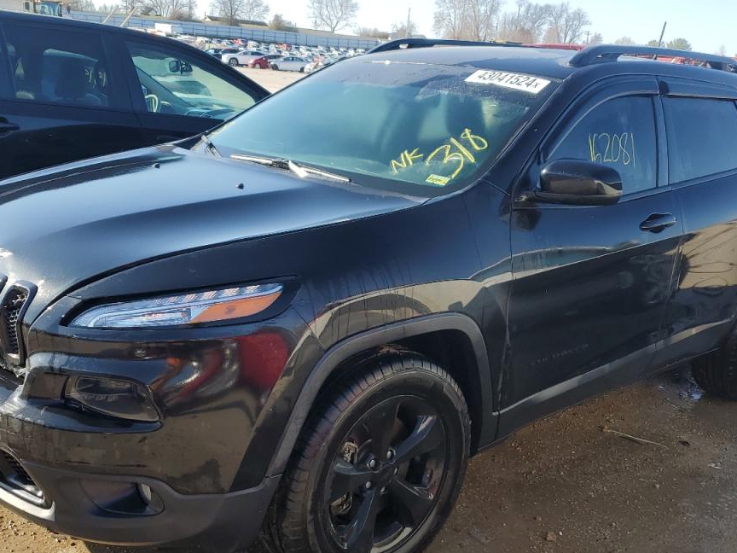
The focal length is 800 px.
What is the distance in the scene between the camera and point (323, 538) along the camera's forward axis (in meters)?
2.54

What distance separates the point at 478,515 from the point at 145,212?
1863 mm

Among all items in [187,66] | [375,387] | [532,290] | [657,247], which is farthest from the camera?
[187,66]

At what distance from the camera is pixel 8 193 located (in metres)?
2.94

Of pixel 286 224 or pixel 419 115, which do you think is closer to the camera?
pixel 286 224

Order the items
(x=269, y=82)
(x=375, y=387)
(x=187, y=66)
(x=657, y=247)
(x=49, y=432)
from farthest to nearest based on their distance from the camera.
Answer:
(x=269, y=82), (x=187, y=66), (x=657, y=247), (x=375, y=387), (x=49, y=432)

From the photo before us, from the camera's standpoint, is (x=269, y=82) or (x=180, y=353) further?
(x=269, y=82)

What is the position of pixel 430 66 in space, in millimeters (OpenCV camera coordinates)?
(279, -946, 3687)

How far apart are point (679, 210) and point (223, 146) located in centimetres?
211

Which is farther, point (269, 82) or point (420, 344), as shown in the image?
point (269, 82)

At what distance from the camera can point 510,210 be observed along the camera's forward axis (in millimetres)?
2941

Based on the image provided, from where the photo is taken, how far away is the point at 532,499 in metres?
3.54

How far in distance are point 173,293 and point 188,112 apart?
3691 millimetres

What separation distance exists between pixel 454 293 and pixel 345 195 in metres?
0.53

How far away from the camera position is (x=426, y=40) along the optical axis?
4.46 m

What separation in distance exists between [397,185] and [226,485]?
1.29 metres

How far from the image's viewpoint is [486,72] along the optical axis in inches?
138

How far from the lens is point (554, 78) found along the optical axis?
11.0ft

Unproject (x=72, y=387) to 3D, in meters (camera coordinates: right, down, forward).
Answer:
(-0.80, 0.30, 2.15)

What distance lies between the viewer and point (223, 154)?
3.54 m

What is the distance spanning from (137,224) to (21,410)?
2.16 feet

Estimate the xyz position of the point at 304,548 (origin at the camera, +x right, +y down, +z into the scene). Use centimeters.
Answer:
(-20, 85, 250)

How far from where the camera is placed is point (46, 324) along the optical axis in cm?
216
